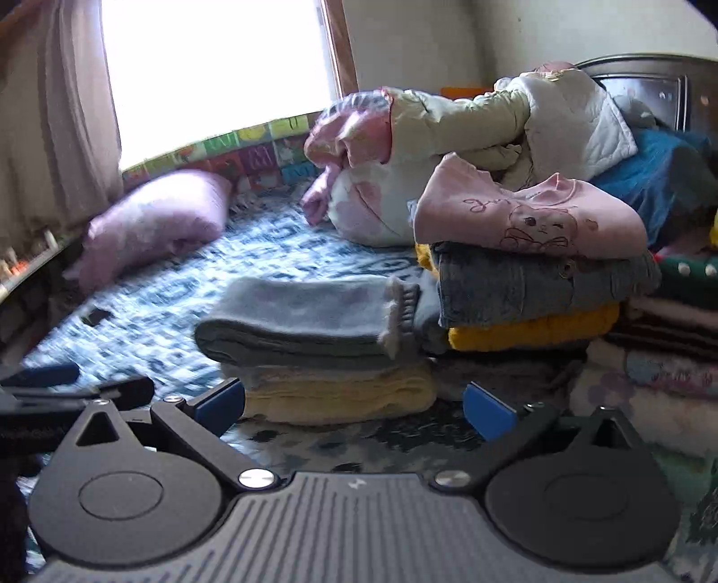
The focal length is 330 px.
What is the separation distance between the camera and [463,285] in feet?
0.811

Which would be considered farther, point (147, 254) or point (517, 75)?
point (517, 75)

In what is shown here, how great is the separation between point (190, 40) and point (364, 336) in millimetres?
1821

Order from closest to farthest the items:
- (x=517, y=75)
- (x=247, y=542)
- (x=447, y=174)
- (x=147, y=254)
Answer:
(x=247, y=542)
(x=447, y=174)
(x=147, y=254)
(x=517, y=75)

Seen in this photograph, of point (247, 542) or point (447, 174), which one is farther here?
point (447, 174)

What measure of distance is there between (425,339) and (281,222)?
1035mm

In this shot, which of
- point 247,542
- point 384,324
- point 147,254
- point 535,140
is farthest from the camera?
point 147,254

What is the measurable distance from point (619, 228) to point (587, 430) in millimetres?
226

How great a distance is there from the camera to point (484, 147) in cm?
64.9

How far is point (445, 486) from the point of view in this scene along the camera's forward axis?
5.5 cm

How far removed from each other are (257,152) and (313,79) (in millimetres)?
474

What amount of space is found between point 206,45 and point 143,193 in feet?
2.790

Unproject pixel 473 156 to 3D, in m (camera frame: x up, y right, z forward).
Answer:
(0.328, 0.263, 0.660)

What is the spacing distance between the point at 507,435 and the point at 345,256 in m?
0.793

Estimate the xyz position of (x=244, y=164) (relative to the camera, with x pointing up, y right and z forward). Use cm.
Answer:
(68.7, -54.7, 147.9)

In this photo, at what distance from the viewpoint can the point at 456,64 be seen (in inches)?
53.68

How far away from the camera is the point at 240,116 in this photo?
1.416 m

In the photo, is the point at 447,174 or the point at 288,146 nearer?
the point at 447,174

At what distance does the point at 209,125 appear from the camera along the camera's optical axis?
139.9cm

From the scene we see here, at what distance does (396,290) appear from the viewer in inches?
14.42

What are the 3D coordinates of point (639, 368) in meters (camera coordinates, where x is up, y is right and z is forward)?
(-0.063, 0.278, 0.234)

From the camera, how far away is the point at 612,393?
250 millimetres

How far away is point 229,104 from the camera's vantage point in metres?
1.373
